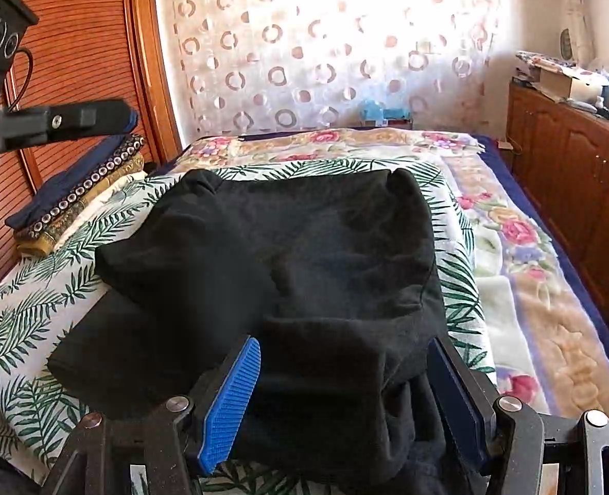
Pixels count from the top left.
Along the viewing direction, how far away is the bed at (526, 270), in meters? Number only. 0.556
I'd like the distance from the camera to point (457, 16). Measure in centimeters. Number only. 155.2
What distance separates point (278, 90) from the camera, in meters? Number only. 2.100
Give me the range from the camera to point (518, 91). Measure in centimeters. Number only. 143.3
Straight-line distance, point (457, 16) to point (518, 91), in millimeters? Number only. 659
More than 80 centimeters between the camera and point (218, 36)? yes
